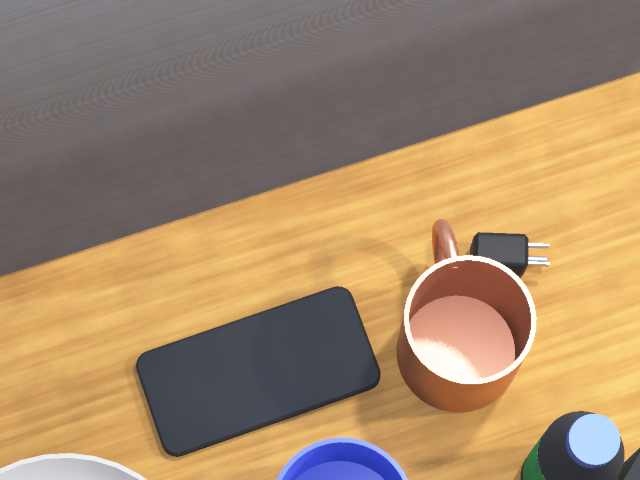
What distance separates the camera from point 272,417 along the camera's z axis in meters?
1.208

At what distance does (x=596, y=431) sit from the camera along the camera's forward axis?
41.80 inches

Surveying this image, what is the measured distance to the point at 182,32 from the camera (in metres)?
1.657

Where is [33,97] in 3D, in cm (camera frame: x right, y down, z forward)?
(-26.5, -13.2, 168.4)

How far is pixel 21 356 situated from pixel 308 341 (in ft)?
0.634

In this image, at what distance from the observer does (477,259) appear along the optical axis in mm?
1150

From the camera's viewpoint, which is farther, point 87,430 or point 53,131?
point 53,131

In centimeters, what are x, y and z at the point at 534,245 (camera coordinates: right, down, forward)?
(14.4, 0.4, 122.5)

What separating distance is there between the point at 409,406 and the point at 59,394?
0.234 meters

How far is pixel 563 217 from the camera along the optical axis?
1257 millimetres

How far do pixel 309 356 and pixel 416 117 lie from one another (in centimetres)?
93.0

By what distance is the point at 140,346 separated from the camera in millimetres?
1229

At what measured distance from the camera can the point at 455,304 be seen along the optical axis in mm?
1235

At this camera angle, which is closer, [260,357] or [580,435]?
[580,435]

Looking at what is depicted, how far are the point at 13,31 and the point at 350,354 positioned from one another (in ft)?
1.613

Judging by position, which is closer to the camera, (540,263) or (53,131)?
(540,263)

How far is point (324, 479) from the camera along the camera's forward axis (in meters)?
1.201

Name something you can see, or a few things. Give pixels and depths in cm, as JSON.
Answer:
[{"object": "mug", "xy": [463, 328], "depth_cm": 123.0}, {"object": "plug", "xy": [508, 250], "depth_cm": 121.4}]
